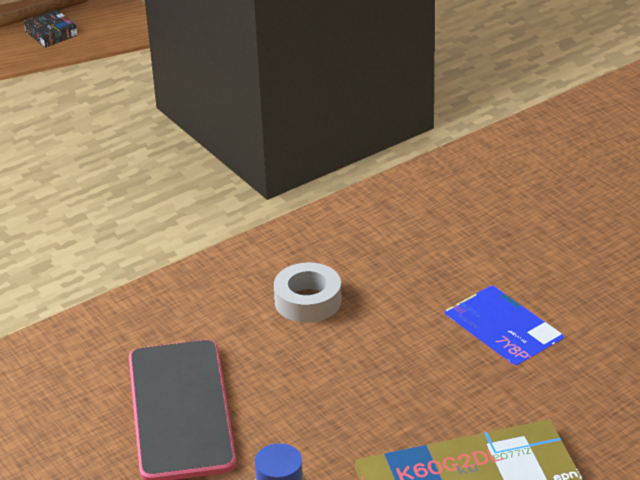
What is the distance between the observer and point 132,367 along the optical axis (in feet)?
4.27

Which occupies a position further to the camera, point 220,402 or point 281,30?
point 281,30

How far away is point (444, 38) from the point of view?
3295 mm

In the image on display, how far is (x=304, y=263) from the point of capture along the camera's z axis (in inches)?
54.44

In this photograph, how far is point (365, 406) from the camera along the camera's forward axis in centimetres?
127.0

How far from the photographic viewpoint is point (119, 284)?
2703 mm

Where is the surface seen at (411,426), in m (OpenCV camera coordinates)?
(0.068, 0.140, 1.250)

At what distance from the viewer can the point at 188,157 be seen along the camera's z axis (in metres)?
2.99

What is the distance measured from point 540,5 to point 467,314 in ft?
6.99

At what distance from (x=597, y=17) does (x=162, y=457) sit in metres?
2.30

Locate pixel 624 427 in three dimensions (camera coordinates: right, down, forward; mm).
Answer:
(226, 139, 1242)

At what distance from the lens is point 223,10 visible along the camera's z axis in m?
2.74

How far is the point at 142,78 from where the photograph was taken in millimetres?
3212

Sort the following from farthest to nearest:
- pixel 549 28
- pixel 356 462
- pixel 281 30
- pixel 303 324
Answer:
1. pixel 549 28
2. pixel 281 30
3. pixel 303 324
4. pixel 356 462

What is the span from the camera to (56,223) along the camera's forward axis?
9.326 ft

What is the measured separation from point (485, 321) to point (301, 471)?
33.2cm

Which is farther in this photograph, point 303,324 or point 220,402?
point 303,324

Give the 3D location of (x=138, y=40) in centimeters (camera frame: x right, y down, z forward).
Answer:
(-36.0, -39.6, 331.4)

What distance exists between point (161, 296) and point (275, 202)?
4.892 ft

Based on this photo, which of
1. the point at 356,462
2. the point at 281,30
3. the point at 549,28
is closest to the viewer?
the point at 356,462

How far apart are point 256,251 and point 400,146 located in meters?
1.59

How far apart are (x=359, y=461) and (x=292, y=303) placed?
0.18m

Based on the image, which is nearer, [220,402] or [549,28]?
[220,402]
